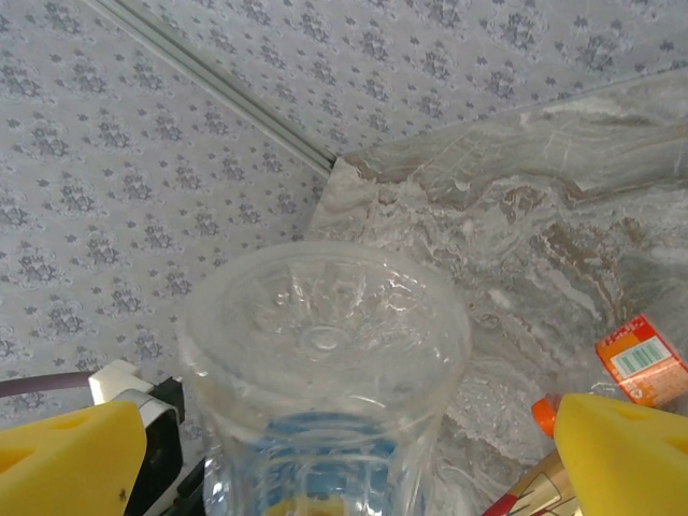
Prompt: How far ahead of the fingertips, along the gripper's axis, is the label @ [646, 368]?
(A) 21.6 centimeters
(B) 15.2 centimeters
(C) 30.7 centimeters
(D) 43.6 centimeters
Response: (B)

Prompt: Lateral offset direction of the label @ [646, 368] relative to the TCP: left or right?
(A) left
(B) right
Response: (B)

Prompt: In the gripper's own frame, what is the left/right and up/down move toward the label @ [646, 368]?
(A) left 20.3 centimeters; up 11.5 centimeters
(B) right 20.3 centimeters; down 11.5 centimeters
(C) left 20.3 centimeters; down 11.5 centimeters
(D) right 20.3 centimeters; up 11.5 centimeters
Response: (B)

